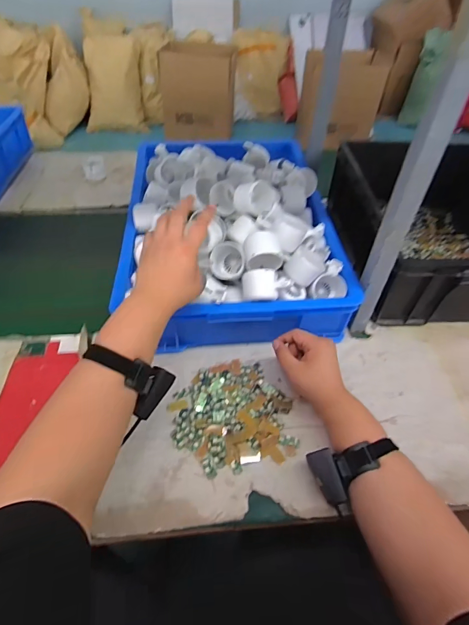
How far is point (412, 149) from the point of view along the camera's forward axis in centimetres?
47.2

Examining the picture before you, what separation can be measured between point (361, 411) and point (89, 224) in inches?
32.98

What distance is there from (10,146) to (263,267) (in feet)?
3.012

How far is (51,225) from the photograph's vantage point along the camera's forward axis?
987 millimetres

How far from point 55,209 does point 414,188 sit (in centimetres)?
86.2

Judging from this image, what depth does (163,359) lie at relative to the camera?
0.664 m

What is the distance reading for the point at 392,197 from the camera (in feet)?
1.722

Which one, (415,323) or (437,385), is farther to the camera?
(415,323)

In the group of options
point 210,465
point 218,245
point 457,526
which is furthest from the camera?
point 218,245

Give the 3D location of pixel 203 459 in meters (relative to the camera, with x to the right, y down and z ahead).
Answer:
(-0.046, 0.217, 0.551)

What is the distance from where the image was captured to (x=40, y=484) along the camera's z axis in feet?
1.133

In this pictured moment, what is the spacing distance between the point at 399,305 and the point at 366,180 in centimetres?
27.7

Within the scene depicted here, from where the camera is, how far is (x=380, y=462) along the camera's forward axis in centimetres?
48.6

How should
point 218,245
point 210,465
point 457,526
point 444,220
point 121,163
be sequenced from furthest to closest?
point 121,163 > point 444,220 > point 218,245 > point 210,465 > point 457,526

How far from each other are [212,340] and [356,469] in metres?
0.318

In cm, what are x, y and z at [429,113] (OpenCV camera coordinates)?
(22.4, -22.8, 42.7)

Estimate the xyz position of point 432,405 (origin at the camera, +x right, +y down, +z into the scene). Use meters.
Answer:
(0.329, 0.155, 0.618)

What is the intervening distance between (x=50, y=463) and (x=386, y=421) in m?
0.488

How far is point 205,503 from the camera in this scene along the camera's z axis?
0.513 meters

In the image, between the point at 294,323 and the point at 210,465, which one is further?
the point at 294,323

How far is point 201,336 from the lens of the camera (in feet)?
2.203

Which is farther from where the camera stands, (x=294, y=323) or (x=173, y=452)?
(x=294, y=323)

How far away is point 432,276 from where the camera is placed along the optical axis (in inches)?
25.06
